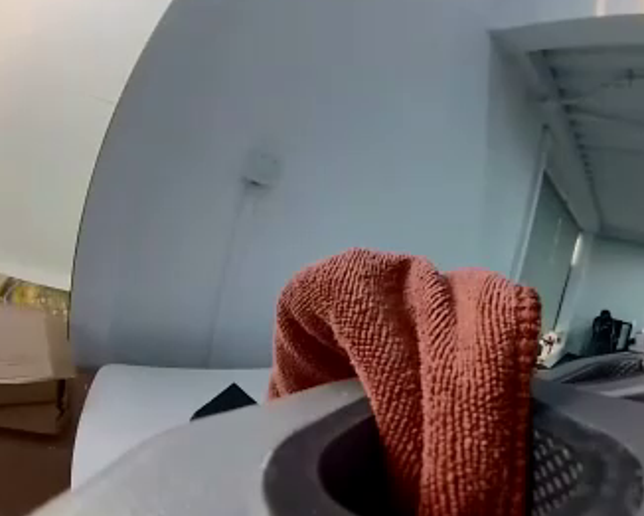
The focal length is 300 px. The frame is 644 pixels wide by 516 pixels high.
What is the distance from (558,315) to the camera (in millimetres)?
3399

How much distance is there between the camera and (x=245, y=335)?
34.52 inches

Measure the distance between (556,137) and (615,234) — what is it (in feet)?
9.127

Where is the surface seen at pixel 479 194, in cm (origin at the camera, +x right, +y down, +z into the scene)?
(77.1, -31.7, 132.5)

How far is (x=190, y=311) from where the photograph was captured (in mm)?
785

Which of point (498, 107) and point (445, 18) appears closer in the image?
point (445, 18)

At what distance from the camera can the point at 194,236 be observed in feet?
2.458

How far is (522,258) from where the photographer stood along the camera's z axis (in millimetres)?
1707

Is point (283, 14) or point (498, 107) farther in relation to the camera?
point (498, 107)

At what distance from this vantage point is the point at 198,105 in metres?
0.664

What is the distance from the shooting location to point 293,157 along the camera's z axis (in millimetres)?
820

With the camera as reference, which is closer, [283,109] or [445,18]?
[283,109]

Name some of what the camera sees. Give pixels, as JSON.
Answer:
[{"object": "cloth", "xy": [415, 370]}]

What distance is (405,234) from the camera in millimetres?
1114

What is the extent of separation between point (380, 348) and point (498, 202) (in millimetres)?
1723

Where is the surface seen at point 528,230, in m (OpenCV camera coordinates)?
(1.389, -0.170, 1.696)

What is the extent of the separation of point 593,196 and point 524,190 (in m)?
2.120

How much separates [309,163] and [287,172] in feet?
0.231
